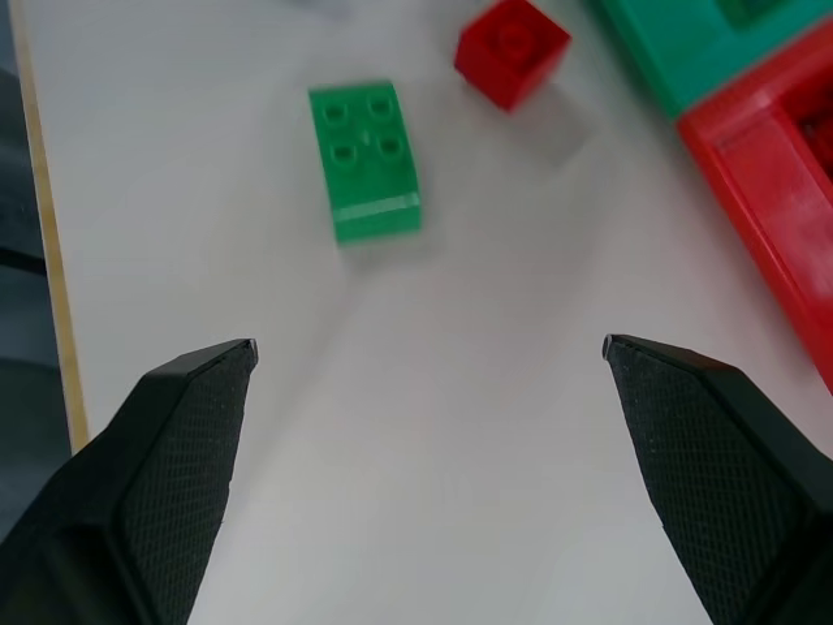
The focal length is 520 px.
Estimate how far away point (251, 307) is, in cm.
18.3
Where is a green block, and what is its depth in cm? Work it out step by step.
Pixel: (365, 159)
Opposite edges: (353, 85), (382, 237)
Apparent span = √((382 − 353)² + (237 − 85)²) = 155 px
Actual span ≈ 5.5 cm
Depth = focal length × actual span ÷ apparent span = 520 × 5.5 ÷ 155 = 18.5 cm
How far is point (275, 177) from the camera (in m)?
0.196
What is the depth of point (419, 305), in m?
0.187
